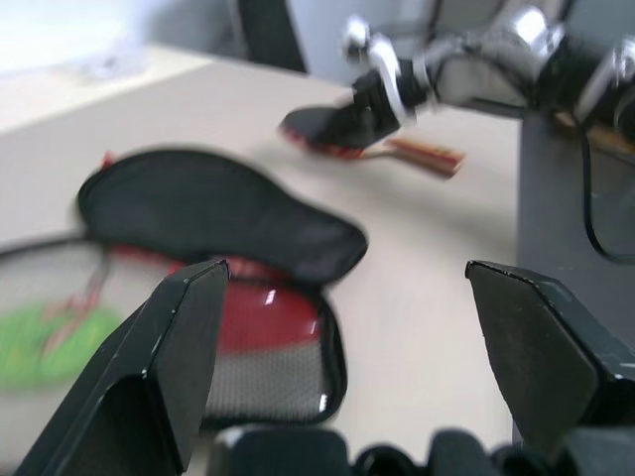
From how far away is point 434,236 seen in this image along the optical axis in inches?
15.70

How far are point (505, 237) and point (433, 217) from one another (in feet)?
0.25

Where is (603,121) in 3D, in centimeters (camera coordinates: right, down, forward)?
(22.5, -9.4, 30.7)

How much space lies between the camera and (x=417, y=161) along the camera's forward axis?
1.713 feet

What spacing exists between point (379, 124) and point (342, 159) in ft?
0.31

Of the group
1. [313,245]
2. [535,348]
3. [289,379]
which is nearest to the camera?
[535,348]

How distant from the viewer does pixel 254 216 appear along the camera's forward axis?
393mm

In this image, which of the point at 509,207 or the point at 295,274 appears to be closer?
the point at 295,274

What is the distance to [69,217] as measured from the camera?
15.12 inches

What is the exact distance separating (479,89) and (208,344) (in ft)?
1.20

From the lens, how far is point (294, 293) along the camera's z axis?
1.004ft

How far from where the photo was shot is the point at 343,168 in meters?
0.50

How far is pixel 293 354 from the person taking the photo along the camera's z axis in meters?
0.26

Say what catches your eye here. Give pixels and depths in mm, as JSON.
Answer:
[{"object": "table tennis paddle", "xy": [333, 128], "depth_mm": 472}]

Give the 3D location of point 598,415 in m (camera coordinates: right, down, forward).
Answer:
(0.043, 0.027, 0.060)

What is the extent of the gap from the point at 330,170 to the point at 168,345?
17.54 inches

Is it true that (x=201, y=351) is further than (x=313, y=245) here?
No

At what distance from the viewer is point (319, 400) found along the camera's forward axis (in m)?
0.24
